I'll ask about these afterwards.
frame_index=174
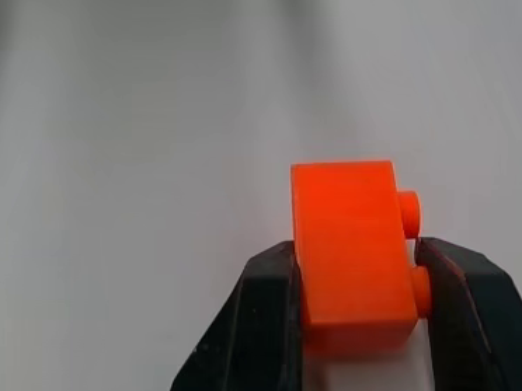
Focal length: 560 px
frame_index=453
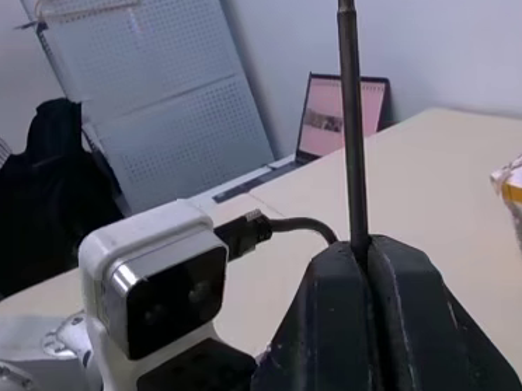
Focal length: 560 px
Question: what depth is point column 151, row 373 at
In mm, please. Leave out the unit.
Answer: 204

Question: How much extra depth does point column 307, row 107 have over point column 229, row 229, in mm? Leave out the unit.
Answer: 1110

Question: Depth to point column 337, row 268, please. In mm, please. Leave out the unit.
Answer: 81

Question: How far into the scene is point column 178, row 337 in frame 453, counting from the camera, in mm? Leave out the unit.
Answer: 204

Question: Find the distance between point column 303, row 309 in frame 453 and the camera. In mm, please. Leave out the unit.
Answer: 74

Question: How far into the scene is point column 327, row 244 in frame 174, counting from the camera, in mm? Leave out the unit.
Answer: 87

